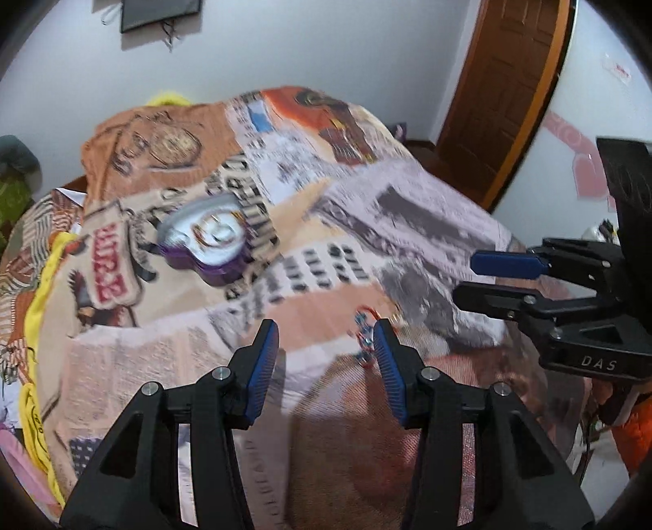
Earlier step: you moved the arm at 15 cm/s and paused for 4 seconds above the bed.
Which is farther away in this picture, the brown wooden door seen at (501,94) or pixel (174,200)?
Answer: the brown wooden door seen at (501,94)
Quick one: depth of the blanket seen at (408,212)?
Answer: 296 mm
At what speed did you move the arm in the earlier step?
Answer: You moved the arm at 15 cm/s.
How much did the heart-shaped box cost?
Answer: Can't tell from the photo.
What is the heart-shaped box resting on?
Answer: The heart-shaped box is resting on the printed bedspread.
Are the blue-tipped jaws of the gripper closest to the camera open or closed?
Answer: Open.
